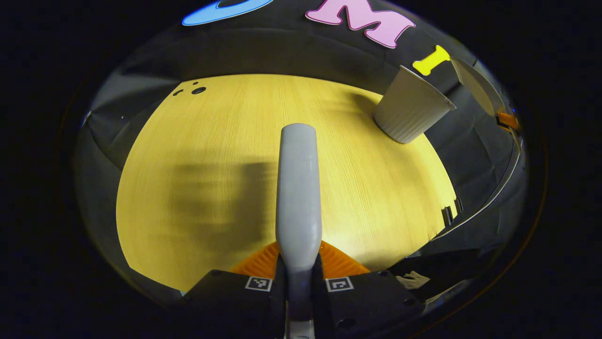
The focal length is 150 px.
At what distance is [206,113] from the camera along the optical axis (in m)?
0.327

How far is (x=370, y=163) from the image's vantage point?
0.334 meters

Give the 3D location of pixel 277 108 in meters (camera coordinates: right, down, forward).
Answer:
(-0.064, -0.200, 0.387)

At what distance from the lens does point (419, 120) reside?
31.8 centimetres

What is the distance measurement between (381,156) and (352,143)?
3.50 inches

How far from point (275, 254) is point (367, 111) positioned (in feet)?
1.857

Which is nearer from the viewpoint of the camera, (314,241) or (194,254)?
(314,241)

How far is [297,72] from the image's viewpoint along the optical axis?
0.485 metres

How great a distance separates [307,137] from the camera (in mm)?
144

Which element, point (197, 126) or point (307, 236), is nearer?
point (307, 236)

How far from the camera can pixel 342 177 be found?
0.967ft

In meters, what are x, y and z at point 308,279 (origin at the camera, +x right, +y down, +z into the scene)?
(0.006, 0.093, 0.087)

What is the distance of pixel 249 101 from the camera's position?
1.262ft

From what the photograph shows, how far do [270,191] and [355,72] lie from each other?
2.124 ft

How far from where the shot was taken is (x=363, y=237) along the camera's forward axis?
0.771 feet

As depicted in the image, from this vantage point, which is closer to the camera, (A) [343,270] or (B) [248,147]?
(A) [343,270]

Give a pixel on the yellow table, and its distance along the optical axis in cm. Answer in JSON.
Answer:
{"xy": [211, 155], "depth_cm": 27.0}

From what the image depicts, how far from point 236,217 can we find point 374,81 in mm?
797

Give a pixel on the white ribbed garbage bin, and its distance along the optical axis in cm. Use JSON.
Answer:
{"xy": [408, 113], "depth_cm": 32.8}
